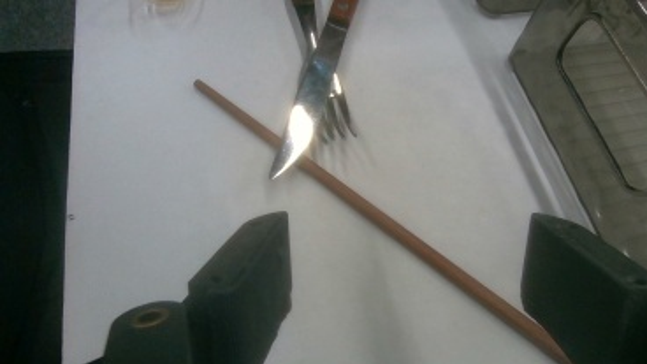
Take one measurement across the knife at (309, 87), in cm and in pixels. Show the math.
Real size ~ 1.5 cm
Opposite edges: (299, 84), (327, 94)
Apparent size = sqrt((327 - 299)**2 + (94 - 84)**2) = 30 px
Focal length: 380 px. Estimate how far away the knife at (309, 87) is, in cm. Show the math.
Depth = focal length * real size / apparent size = 380 * 1.5 / 30 = 19.0 cm
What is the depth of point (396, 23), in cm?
23.5
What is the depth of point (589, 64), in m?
0.240
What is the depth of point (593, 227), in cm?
19.5
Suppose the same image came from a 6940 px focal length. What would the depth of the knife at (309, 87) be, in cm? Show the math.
Depth = focal length * real size / apparent size = 6940 * 1.5 / 30 = 347.0 cm
